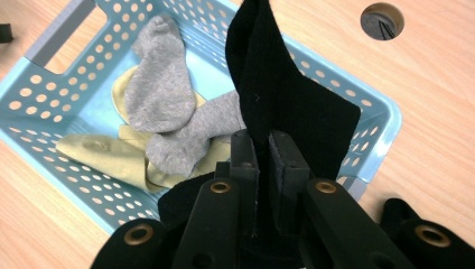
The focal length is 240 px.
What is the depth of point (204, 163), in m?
0.262
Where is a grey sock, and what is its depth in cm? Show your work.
Location: (160, 101)
Opposite edges: (130, 80), (186, 68)
Size in pixels = sqrt((186 - 130)^2 + (80 - 68)^2) = 57 px
Physical size ≈ 6.2 cm
Distance = focal length * physical size / size in pixels = 240 * 6.2 / 57 = 26.1 cm
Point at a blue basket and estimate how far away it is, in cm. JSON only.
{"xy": [55, 104], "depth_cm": 25.6}
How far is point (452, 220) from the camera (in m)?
0.246
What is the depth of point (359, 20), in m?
0.287
